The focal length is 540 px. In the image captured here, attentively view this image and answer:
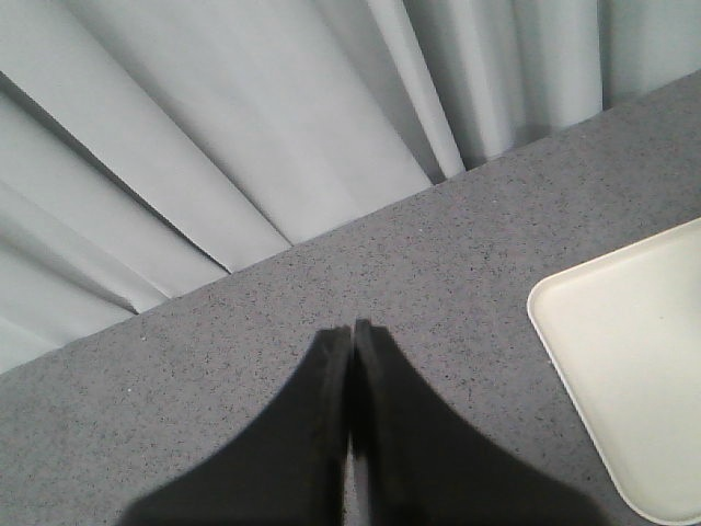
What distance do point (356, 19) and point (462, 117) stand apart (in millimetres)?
188

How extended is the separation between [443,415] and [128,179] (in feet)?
1.685

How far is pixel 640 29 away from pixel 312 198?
40.2 cm

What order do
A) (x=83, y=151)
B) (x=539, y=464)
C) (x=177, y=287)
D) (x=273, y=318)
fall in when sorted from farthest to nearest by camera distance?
(x=177, y=287) > (x=273, y=318) > (x=83, y=151) > (x=539, y=464)

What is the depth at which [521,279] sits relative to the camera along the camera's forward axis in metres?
0.534

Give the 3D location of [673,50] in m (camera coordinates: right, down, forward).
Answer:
(0.354, -0.206, 0.595)

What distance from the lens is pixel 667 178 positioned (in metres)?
0.541

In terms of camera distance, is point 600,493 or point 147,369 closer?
point 600,493

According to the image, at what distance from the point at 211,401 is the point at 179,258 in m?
0.173

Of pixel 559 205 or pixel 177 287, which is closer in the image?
pixel 559 205

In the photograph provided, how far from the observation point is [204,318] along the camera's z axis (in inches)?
26.07

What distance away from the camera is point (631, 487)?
39.7 centimetres

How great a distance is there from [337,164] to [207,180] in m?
0.142

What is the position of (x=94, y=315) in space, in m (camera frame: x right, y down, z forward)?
(-0.329, 0.098, 0.694)

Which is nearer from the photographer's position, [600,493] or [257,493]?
[257,493]

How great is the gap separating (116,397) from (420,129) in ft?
1.548

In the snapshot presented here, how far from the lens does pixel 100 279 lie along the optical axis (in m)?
0.658

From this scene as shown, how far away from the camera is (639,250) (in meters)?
0.499

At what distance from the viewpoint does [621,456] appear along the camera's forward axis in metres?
0.413

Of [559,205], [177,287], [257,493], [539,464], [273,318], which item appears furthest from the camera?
[177,287]

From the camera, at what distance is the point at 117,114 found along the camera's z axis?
0.480m

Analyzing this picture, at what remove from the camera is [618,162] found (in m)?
0.574

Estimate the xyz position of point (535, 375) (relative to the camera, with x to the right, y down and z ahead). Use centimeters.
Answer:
(16.2, 12.1, 47.6)
